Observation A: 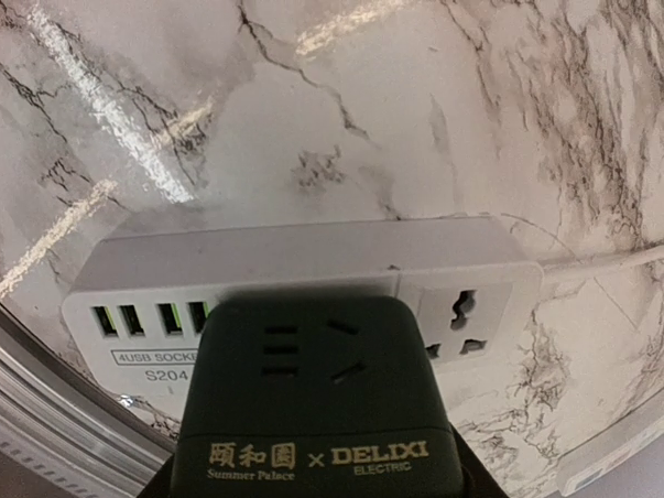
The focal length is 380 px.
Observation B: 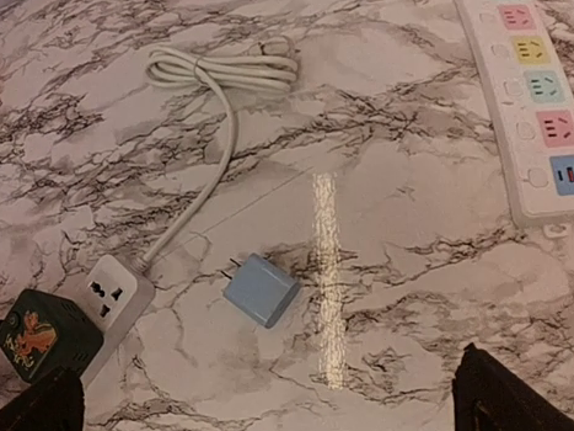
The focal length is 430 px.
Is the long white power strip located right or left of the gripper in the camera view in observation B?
Right

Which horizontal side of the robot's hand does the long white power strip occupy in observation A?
Left

